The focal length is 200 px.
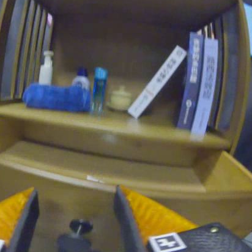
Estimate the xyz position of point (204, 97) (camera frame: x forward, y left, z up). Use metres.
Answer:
(0.435, -0.185, 0.070)

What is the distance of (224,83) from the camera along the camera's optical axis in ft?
1.485

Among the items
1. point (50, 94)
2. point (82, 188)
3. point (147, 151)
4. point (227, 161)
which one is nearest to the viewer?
point (82, 188)

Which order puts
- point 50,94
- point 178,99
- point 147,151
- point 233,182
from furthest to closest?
1. point 178,99
2. point 147,151
3. point 50,94
4. point 233,182

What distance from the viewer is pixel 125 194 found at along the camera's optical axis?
137 millimetres

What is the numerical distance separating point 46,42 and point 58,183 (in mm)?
665

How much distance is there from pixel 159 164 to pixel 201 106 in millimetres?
195

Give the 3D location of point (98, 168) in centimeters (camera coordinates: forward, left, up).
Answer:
(43.9, 5.9, -11.0)

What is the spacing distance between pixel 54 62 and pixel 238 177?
714 mm

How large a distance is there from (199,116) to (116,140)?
21.5 centimetres

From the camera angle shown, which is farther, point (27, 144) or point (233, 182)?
point (27, 144)

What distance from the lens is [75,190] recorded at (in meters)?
0.174

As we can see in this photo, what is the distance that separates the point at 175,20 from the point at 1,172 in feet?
2.242

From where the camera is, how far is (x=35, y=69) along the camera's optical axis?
577 millimetres

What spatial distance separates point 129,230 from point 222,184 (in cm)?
32.2

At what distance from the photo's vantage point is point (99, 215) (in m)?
0.180

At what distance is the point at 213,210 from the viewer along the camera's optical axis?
7.08 inches

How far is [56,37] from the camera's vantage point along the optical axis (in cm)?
66.1

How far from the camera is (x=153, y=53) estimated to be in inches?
26.86

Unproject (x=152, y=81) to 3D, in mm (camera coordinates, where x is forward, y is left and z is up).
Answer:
(527, -76, 136)

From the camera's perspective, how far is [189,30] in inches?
25.13

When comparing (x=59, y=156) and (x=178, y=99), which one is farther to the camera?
(x=178, y=99)
